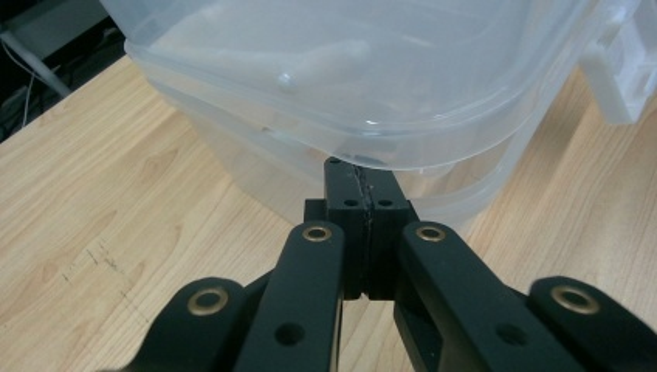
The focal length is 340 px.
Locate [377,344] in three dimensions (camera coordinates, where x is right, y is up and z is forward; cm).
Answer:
(2.5, -8.3, 17.6)

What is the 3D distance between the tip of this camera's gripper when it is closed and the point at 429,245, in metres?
0.043

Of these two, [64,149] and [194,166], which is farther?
[64,149]

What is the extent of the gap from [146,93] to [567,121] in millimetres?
369

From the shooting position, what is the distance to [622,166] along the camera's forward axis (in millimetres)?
208

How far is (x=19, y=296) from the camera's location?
0.749 ft

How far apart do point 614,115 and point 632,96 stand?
0.081 feet

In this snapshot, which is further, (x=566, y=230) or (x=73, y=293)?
(x=73, y=293)

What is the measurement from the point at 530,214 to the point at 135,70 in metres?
0.396

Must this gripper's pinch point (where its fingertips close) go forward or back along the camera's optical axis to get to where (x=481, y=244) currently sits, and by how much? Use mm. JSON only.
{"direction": "forward", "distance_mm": 88}

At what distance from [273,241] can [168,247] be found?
76 millimetres

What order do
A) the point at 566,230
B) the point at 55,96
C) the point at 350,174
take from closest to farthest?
1. the point at 350,174
2. the point at 566,230
3. the point at 55,96

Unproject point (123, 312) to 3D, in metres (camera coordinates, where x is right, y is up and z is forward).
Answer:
(-0.129, -0.079, 0.209)

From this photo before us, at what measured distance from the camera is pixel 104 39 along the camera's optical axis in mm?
1768

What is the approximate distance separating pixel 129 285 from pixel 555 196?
0.276m

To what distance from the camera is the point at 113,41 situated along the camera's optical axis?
1.764 metres

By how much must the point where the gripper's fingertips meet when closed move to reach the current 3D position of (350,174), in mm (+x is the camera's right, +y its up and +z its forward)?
(3, -1, 2)

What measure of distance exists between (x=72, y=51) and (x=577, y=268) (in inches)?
84.08

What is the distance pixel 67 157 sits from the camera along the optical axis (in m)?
0.302

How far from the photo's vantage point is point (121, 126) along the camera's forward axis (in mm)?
314

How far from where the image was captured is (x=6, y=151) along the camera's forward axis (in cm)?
32.2

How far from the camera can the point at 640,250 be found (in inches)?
7.09

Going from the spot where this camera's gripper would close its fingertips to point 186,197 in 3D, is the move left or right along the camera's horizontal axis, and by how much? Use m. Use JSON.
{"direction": "left", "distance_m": 0.112}

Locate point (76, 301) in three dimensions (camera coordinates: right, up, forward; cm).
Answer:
(-16.6, -7.6, 21.9)

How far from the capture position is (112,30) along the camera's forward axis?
70.63 inches

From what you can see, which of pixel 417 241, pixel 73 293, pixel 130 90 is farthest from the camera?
pixel 130 90

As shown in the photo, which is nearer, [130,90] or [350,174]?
[350,174]
